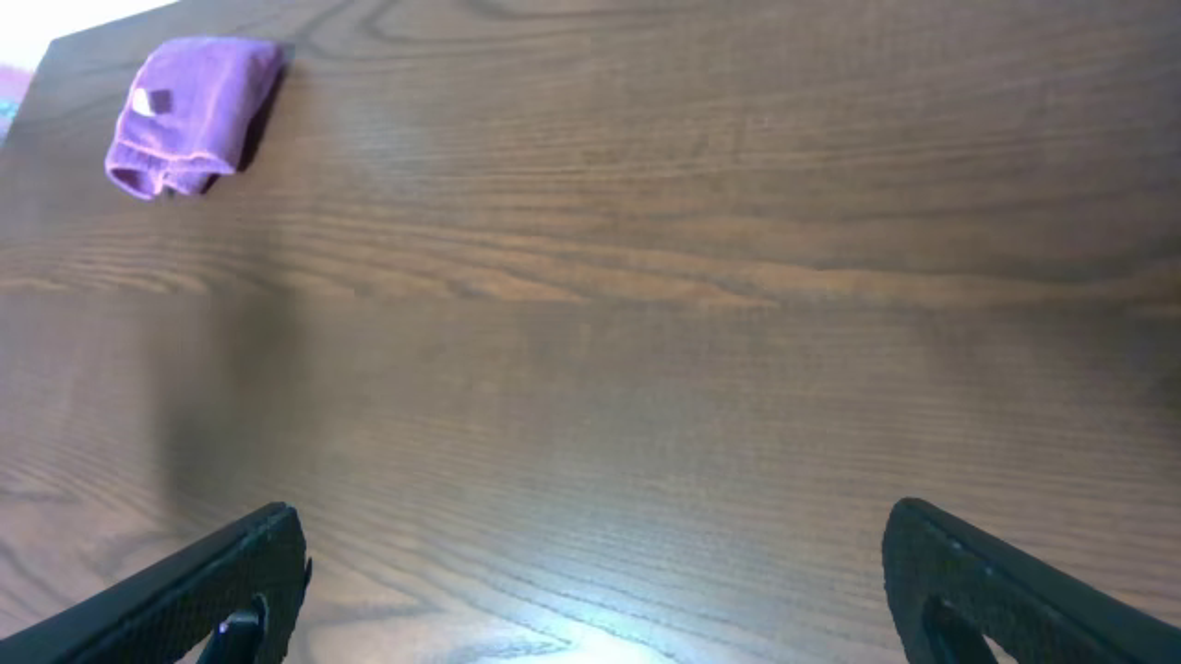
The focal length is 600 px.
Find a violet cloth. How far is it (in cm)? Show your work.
Pixel: (203, 82)
Edges: (153, 196), (223, 37)
Apparent size = √((223 - 153)² + (196 - 37)²) = 174 px
True size ≈ 15.4 cm
Distance from the camera = focal length × true size / apparent size = 600 × 15.4 / 174 = 53.1 cm
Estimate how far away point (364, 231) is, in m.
0.435
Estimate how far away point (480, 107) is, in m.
0.424
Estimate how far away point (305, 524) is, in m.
0.381
